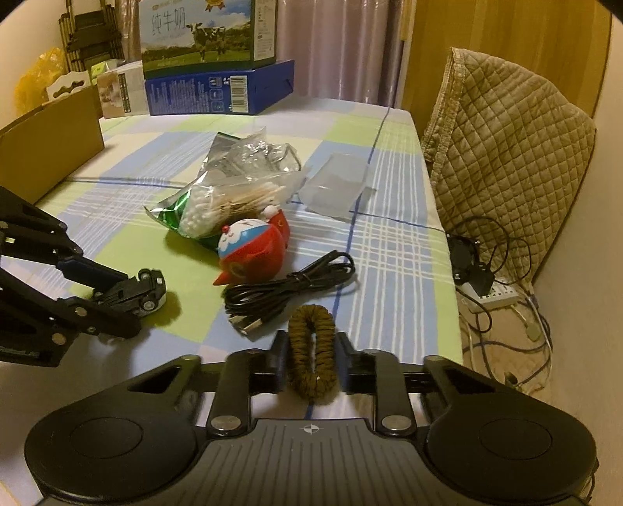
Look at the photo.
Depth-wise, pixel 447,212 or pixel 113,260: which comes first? pixel 113,260
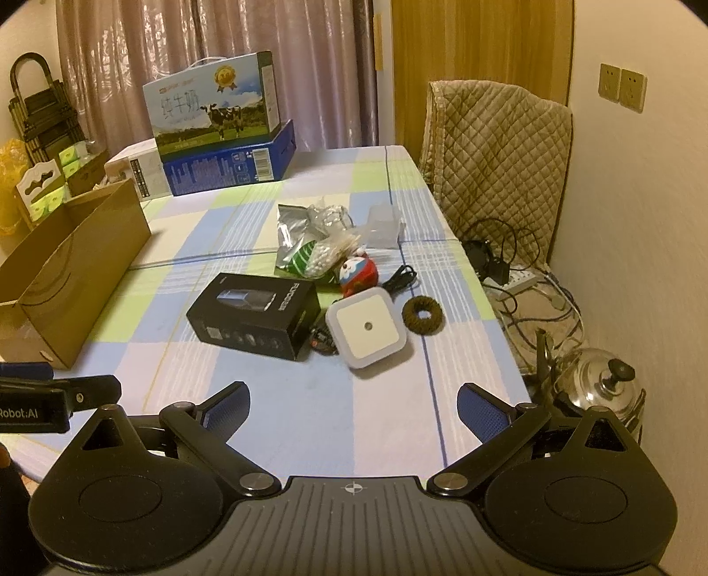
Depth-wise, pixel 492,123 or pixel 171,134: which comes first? pixel 171,134
